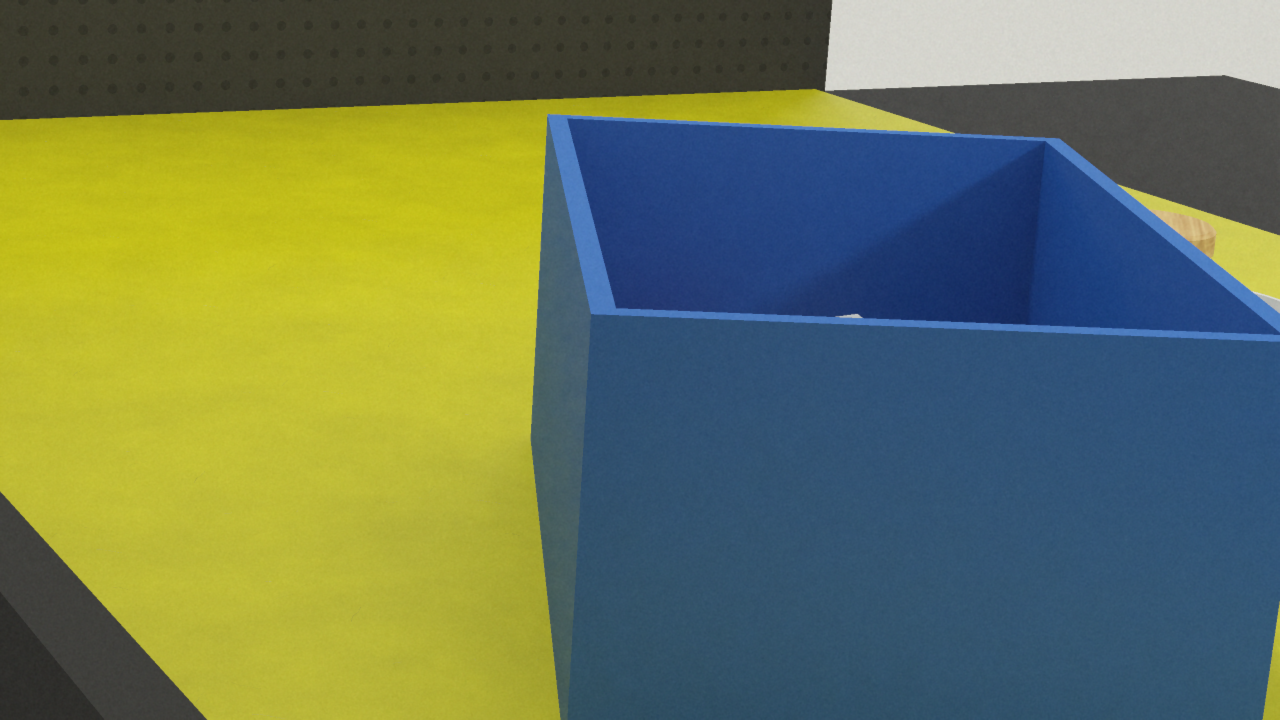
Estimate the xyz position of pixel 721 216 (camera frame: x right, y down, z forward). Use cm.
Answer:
(4.1, -7.2, 121.6)

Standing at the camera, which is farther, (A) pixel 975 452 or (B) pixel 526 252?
(B) pixel 526 252

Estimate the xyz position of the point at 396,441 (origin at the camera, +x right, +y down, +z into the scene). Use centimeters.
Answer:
(-12.4, 4.2, 123.4)

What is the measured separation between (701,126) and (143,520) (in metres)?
0.334

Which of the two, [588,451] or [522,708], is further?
[522,708]

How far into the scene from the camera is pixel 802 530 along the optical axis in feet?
2.852

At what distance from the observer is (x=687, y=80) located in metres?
2.288

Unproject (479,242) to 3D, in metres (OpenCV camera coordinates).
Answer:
(-0.110, -0.081, 1.662)

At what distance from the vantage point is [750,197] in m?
1.215

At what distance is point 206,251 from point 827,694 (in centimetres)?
80.9

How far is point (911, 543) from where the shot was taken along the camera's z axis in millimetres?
874

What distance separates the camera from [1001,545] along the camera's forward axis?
877mm

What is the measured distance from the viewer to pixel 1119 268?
3.545 feet

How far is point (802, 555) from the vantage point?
0.872m

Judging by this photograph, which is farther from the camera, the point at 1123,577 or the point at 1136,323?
the point at 1136,323

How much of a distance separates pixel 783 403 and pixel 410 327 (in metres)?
0.617

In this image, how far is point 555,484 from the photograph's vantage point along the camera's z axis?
3.327ft

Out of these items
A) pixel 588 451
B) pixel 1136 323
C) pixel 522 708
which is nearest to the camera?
pixel 588 451

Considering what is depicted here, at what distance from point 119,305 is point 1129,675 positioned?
0.756 m

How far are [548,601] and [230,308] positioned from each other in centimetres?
49.3

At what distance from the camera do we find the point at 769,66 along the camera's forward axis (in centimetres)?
233.1

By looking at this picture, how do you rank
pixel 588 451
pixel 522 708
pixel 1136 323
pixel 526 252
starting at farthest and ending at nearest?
1. pixel 526 252
2. pixel 1136 323
3. pixel 522 708
4. pixel 588 451

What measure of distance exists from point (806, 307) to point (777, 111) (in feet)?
3.344
